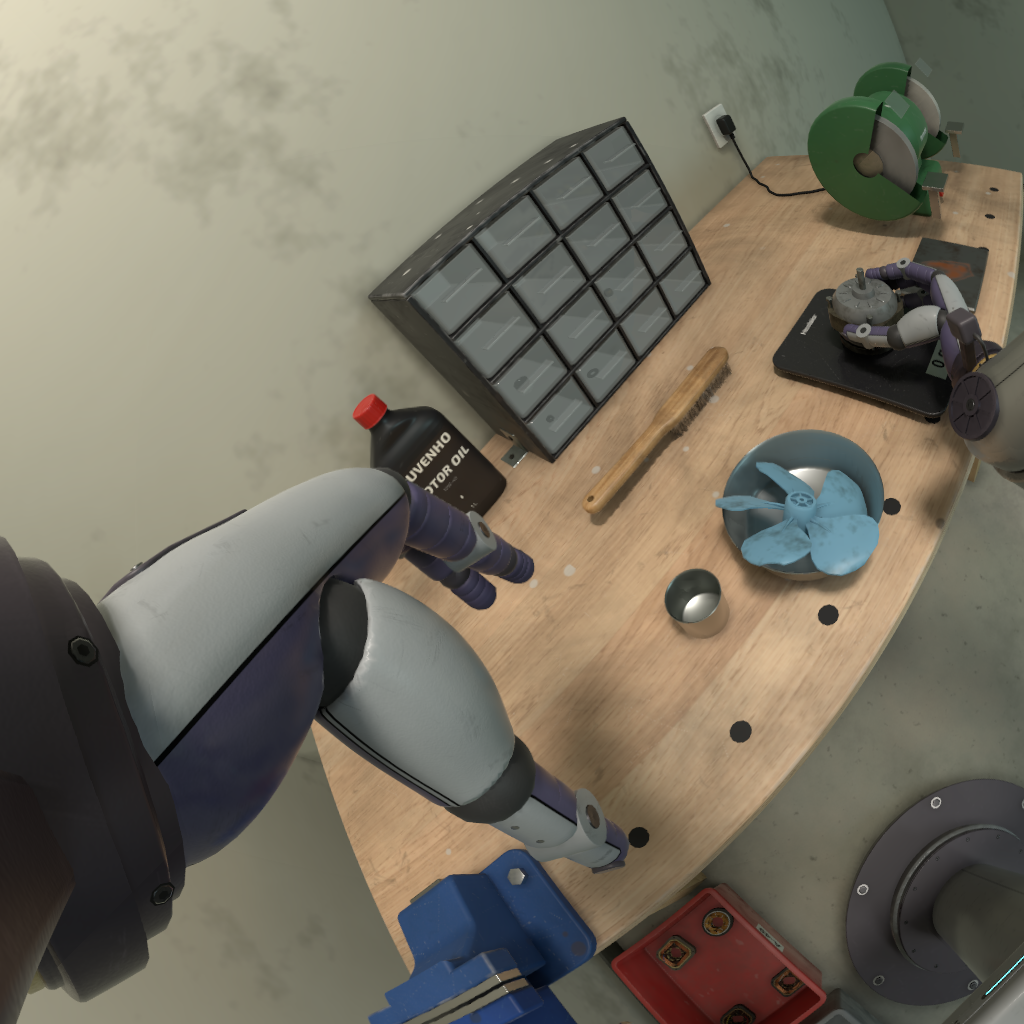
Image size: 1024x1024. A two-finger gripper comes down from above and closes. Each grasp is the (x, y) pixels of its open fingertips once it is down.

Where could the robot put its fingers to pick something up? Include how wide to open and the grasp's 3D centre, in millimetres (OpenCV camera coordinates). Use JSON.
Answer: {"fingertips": [[705, 600], [719, 654]], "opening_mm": 52, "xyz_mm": [171, 98, 377]}

